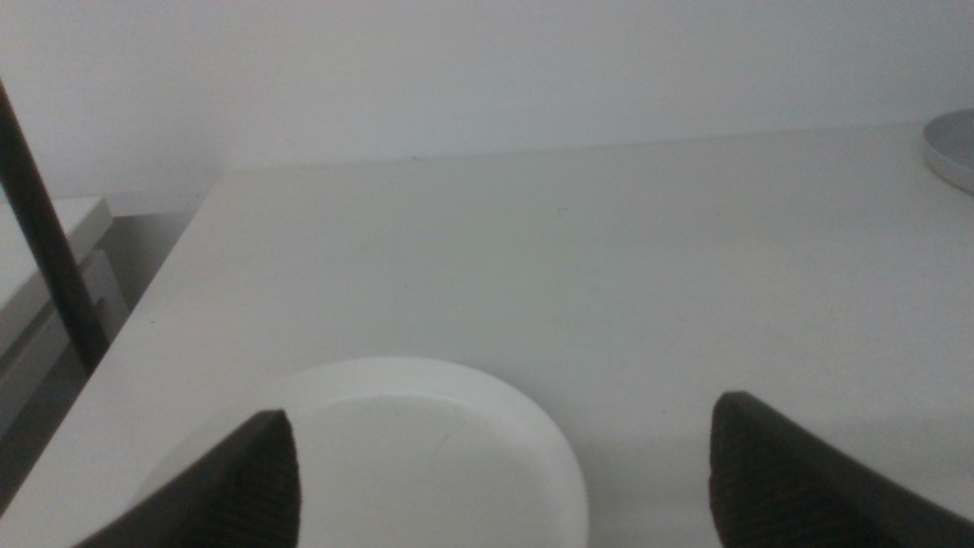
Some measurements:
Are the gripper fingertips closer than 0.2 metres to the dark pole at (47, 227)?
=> no
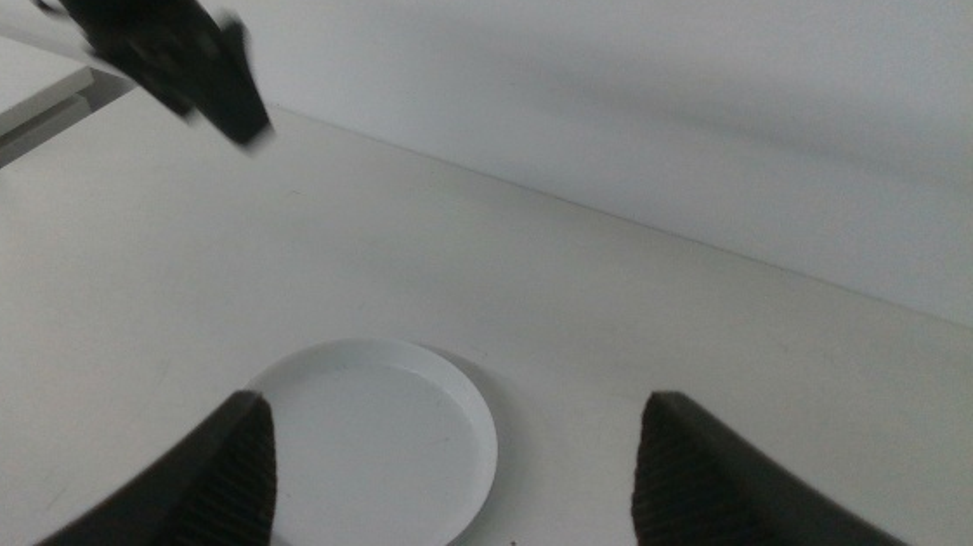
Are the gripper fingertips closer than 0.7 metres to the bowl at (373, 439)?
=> yes
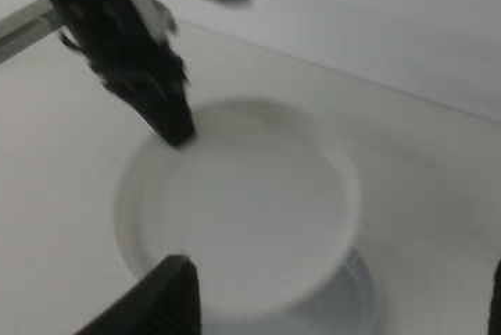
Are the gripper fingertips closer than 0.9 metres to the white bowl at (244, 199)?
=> yes
